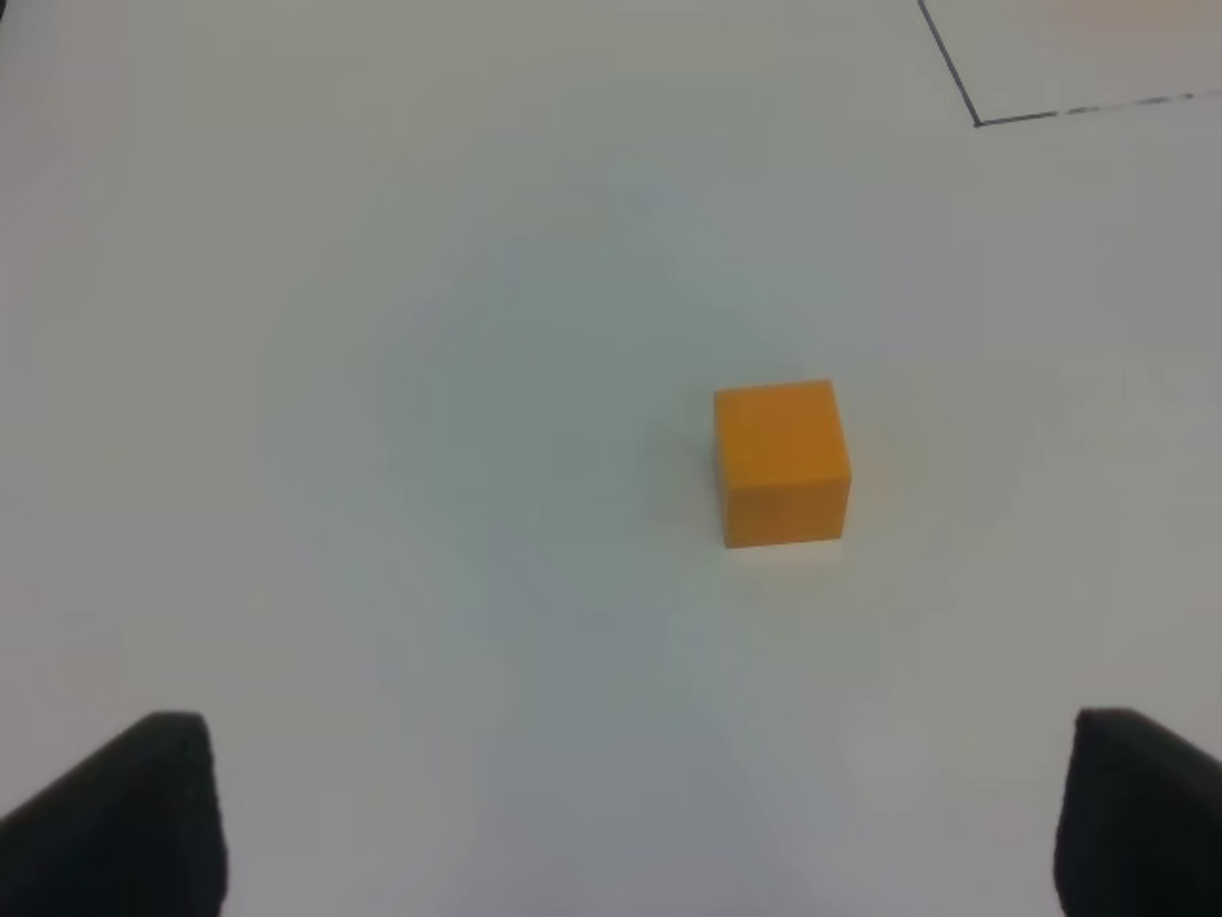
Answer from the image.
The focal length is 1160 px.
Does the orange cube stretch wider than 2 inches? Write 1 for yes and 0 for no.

0

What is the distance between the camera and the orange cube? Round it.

It's 14 inches away.

